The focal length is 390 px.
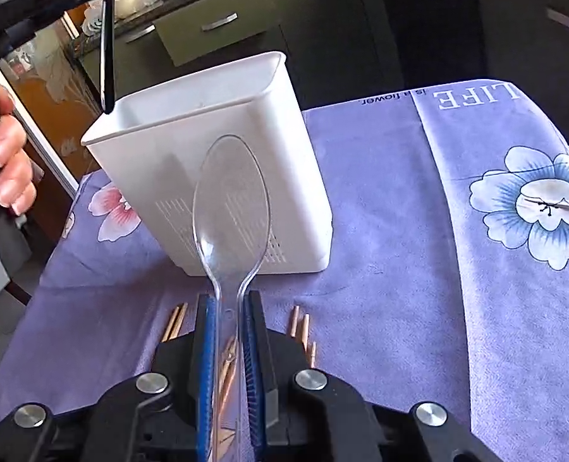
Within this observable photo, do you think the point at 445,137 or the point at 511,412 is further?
the point at 445,137

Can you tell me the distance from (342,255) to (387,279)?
44 millimetres

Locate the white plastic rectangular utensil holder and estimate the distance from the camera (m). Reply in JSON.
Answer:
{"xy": [162, 167], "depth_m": 0.237}

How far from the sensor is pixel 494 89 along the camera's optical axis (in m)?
0.396

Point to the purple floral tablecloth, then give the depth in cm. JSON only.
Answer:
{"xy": [509, 302], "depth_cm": 23.2}

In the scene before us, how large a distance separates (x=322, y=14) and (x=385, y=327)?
1585mm

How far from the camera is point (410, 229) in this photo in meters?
0.303

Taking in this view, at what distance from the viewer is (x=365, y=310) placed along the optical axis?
267mm

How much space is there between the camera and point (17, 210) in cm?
15.8

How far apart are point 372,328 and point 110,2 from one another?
28.3 cm

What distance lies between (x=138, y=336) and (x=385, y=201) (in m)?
0.243

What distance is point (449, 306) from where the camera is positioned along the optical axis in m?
0.247

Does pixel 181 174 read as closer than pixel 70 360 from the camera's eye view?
Yes

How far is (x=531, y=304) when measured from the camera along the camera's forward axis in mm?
224

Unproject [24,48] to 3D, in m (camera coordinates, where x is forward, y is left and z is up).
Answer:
(1.084, 0.937, 0.677)

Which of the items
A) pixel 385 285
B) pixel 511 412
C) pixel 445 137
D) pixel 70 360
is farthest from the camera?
pixel 445 137

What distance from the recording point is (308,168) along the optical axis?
0.823 ft

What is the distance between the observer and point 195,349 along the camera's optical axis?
0.307 ft

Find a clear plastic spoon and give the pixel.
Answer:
(231, 227)

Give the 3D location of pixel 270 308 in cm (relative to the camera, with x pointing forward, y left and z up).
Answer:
(29.3, 1.0, -5.8)
